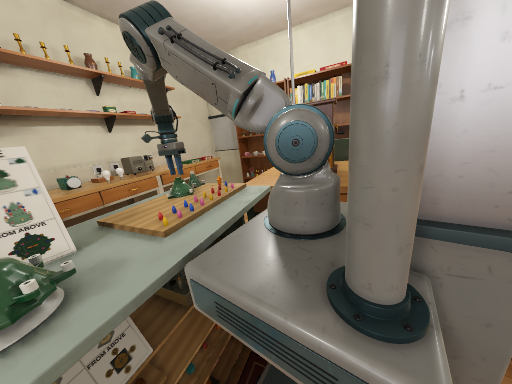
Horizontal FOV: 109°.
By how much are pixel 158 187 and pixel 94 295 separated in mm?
1765

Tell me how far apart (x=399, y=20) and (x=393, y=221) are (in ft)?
0.422

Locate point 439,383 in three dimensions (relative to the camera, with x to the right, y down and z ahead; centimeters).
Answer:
(12.6, 13.2, 12.6)

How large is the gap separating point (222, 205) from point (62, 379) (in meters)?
0.520

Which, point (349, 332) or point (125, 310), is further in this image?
point (125, 310)

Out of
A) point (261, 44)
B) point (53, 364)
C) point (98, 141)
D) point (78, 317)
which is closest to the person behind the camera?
point (53, 364)

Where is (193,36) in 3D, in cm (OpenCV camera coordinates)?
(-11.7, -29.2, 34.4)

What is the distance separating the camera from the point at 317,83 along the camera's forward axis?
231.2 centimetres

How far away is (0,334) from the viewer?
23.4 centimetres

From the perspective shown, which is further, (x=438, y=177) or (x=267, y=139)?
(x=267, y=139)

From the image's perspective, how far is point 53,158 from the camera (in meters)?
1.591

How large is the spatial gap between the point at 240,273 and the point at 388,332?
0.165 m

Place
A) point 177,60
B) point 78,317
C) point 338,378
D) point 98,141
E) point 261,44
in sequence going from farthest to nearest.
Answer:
1. point 261,44
2. point 98,141
3. point 177,60
4. point 78,317
5. point 338,378

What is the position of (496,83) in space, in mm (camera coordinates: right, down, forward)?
(208, -94, 158)

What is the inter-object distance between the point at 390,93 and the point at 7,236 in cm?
69.8

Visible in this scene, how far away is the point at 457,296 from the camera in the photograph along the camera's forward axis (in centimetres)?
20.8

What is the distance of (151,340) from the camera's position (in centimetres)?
53.4

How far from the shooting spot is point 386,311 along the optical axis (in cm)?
16.1

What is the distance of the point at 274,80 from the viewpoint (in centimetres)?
257.1

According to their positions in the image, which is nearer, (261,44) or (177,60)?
(177,60)

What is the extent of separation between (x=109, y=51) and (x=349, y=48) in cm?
277.2

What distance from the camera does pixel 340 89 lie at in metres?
2.228

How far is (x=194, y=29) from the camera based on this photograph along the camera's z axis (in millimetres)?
2265
